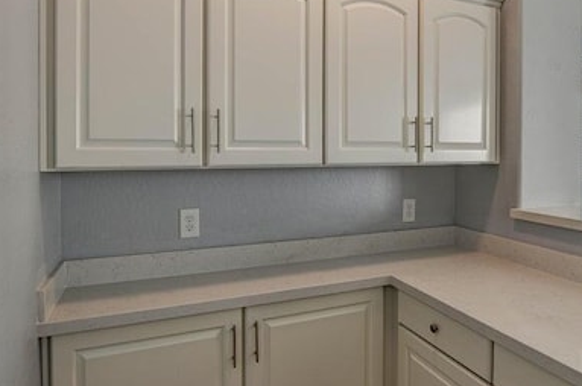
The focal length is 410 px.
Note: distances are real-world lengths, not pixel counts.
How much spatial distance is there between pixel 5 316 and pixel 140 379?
1.79 ft

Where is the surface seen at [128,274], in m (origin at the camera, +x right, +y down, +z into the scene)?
(-0.63, 0.31, 1.64)

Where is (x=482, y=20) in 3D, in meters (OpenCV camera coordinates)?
(0.89, -0.80, 1.81)

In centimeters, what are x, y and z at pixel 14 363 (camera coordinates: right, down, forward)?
(-64, 39, 100)

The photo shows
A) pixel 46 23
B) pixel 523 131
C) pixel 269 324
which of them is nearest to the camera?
pixel 46 23

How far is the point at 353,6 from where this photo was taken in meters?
1.60

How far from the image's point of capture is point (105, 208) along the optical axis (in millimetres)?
1616

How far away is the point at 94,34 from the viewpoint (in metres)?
1.27

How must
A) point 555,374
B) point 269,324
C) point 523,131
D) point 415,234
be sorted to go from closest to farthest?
1. point 555,374
2. point 269,324
3. point 523,131
4. point 415,234

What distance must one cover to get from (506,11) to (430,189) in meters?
0.93

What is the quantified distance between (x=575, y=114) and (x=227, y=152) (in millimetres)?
1670

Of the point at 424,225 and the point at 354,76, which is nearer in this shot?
the point at 354,76

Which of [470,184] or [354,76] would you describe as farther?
[470,184]

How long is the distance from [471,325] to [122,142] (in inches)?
49.1

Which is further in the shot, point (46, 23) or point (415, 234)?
point (415, 234)

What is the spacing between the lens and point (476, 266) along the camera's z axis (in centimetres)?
179

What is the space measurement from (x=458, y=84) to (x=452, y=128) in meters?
0.20

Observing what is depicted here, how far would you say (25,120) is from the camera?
1103 millimetres

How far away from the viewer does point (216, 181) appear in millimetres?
1768

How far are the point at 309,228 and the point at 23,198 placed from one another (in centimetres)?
115

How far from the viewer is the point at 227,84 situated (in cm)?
144

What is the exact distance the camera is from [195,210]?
1.74 m

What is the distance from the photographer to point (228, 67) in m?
1.43
